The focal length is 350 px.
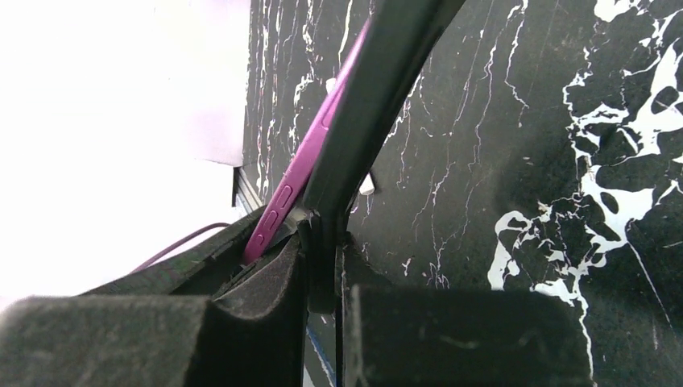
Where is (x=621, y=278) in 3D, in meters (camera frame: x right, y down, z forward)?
(0.117, 0.034, 0.145)

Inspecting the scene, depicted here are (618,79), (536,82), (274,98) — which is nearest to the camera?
(618,79)

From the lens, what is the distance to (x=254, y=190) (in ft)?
2.087

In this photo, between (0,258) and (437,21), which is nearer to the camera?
(437,21)

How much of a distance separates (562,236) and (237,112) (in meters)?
0.624

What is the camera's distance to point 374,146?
9.3cm

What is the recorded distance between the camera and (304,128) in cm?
42.1

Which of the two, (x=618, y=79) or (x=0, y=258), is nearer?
(x=618, y=79)

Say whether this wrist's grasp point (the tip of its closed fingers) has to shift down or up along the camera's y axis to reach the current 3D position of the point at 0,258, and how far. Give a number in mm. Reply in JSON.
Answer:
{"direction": "down", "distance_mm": 88}

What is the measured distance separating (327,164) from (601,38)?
5.37 inches

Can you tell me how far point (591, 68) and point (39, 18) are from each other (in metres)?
0.673

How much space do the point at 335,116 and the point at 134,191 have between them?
685 mm

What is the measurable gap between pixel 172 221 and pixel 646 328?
741 millimetres

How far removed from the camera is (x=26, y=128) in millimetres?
540

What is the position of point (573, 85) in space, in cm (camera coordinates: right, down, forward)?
(10.5, -5.1, 15.6)

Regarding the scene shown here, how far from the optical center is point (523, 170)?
0.180 m

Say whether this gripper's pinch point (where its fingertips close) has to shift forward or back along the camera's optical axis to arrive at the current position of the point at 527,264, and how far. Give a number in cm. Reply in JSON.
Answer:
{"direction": "forward", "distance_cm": 3.2}

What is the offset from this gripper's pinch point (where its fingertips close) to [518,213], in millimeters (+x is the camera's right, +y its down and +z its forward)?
(101, -9, 35)

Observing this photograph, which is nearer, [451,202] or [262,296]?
[262,296]

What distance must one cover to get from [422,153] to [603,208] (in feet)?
0.383

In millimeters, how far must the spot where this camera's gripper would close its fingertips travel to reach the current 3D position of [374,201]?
157

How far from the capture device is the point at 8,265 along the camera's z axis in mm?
605

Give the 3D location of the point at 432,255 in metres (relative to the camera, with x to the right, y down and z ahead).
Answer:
(0.063, 0.041, 0.243)

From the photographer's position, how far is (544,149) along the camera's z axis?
17.0 centimetres

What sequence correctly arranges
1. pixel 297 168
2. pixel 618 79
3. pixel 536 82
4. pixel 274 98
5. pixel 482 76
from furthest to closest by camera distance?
pixel 274 98
pixel 482 76
pixel 536 82
pixel 618 79
pixel 297 168

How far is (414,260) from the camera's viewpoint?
0.261 meters

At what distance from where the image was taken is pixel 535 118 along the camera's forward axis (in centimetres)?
17.3
